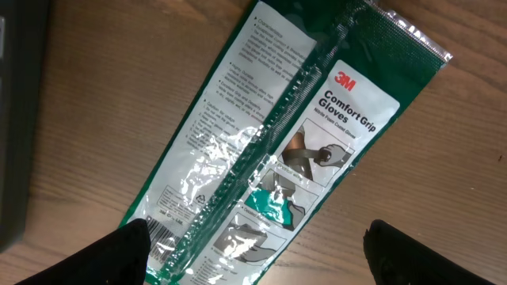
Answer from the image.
Can you tell me the distance from the gripper's fingers to the barcode?

159mm

Align with the package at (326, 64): left or right?

Right

Going 300mm along the direction the fingers point: short of the package still?

No

Is the package higher or lower than the gripper's aim point in the wrist camera, and by what distance?

Up 43mm

